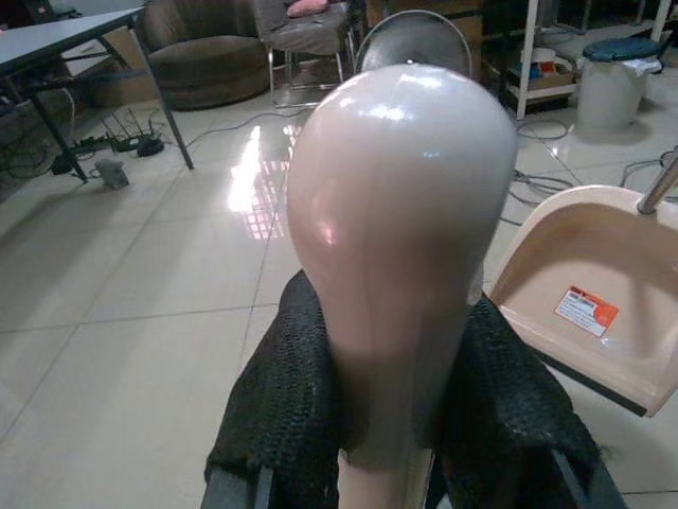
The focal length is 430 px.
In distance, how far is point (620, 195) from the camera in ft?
1.72

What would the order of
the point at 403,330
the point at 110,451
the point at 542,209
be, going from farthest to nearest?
the point at 110,451, the point at 542,209, the point at 403,330

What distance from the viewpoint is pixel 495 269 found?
1082 millimetres

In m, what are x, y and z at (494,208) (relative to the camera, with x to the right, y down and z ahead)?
(0.021, -0.006, 0.060)

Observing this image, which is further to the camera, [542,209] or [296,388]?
[542,209]

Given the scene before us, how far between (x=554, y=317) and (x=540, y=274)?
0.06 metres

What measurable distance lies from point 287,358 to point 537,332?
0.62 metres

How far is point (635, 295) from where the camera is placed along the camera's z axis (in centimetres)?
55.0

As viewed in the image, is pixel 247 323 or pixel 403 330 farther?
pixel 247 323

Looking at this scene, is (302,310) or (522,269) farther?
(522,269)

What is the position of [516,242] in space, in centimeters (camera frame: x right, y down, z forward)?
(24.3, -1.6, 60.2)

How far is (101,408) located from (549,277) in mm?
926

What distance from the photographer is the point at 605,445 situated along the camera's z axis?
2.323 feet

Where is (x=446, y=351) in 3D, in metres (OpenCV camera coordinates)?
(0.015, 0.014, 0.061)

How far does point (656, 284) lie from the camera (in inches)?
21.08

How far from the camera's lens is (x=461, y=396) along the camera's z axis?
6.5 centimetres

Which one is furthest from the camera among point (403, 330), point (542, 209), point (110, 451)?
point (110, 451)

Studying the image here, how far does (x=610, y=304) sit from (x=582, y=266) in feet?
0.20

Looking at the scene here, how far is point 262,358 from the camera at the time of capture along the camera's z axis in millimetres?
67

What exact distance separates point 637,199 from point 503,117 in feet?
1.84

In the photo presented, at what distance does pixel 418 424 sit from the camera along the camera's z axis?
70mm

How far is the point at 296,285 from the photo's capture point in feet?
0.26

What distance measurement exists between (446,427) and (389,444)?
10 millimetres
